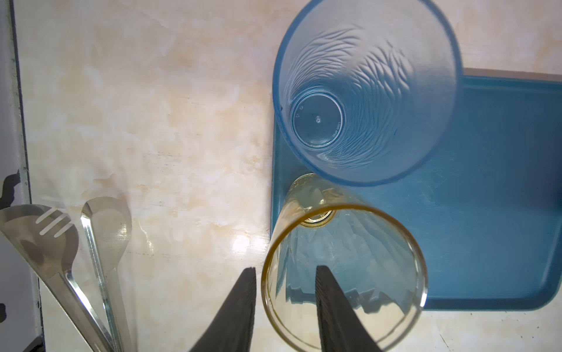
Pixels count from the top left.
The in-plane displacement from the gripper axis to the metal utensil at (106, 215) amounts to 7.1 inches to the left and 1.8 inches down.
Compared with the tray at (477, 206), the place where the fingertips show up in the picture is lower.
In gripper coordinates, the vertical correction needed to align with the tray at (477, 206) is 2.5 inches down.
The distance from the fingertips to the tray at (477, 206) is 11.2 inches.
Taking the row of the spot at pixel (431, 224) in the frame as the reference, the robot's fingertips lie below it.
